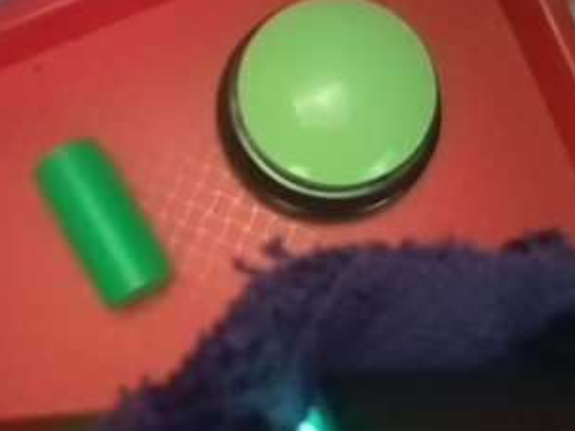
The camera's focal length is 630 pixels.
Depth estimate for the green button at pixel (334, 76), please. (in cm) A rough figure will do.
The green button at pixel (334, 76) has a depth from the camera of 23 cm.

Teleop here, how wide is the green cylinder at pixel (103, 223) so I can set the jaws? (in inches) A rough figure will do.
To grasp the green cylinder at pixel (103, 223), the gripper must open about 1 in.

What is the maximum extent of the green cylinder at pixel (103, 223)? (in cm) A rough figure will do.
The longest side of the green cylinder at pixel (103, 223) is approximately 7 cm.

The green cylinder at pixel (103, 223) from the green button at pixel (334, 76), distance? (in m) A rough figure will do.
The distance from the green cylinder at pixel (103, 223) to the green button at pixel (334, 76) is 0.10 m.

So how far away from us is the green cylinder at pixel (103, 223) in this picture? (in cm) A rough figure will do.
Along the camera's viewing axis, the green cylinder at pixel (103, 223) is 24 cm out.

